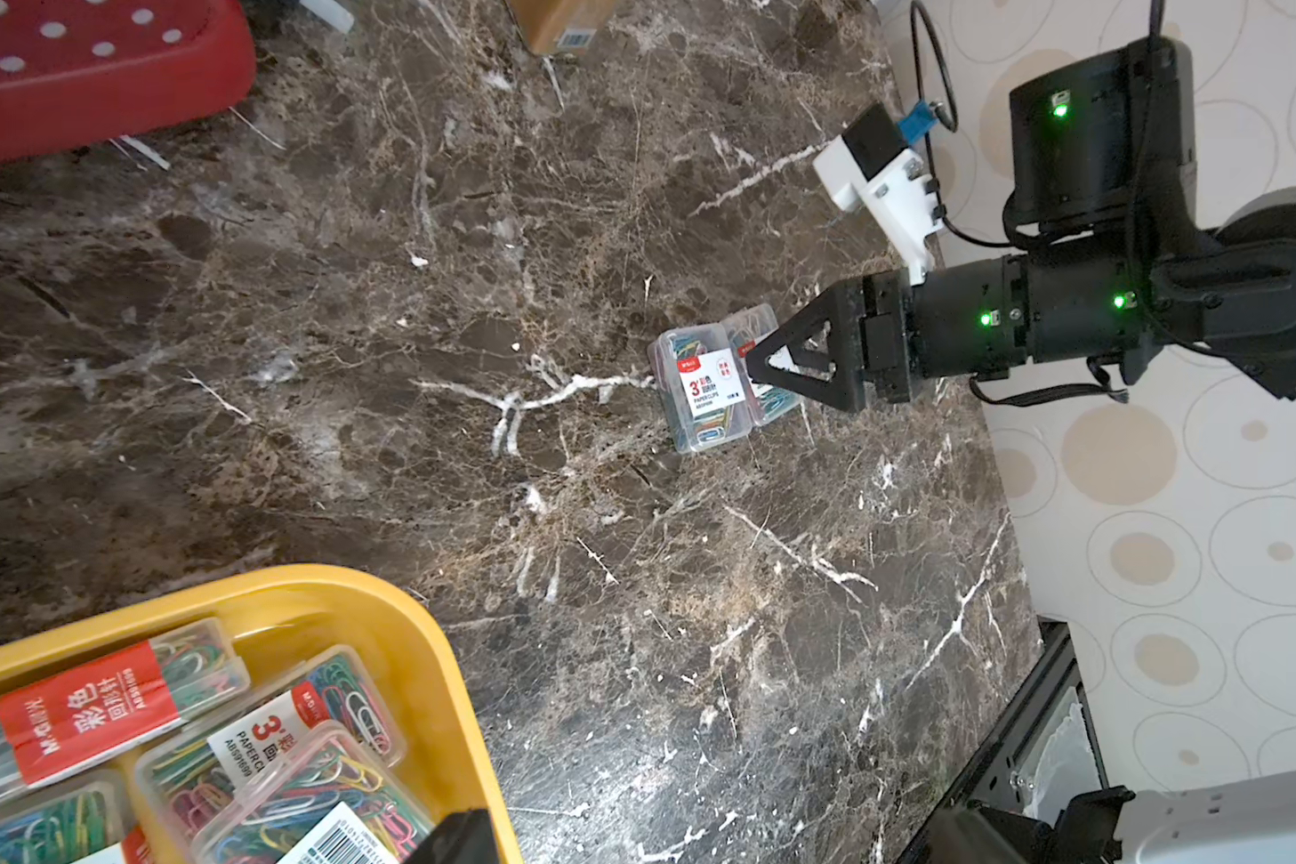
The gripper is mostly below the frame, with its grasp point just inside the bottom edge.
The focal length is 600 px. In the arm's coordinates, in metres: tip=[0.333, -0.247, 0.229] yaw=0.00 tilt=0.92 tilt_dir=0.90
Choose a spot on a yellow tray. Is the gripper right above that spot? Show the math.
Yellow tray: at (399, 648)
Going straight down, the gripper lands at: (413, 717)
Error right in the picture ≈ -0.010 m
Error up in the picture ≈ 0.025 m
Picture right, in the arm's axes = (cos(yaw), sin(yaw)) = (cos(0.00), sin(0.00)) = (1.000, 0.000)
Picture up, in the arm's axes = (-sin(yaw), cos(yaw)) = (0.000, 1.000)
Move = error right * picture right + error up * picture up = -0.010 * (1.000, 0.000) + 0.025 * (0.000, 1.000) = (-0.010, 0.025) m
Goal = tip + move = (0.333, -0.247) + (-0.010, 0.025) = (0.323, -0.222) m
Distance to move = sqrt((-0.010)^2 + 0.025^2) = 0.027 m
Lined up (within 0.02 m)? 0.027 >= 0.02, so no
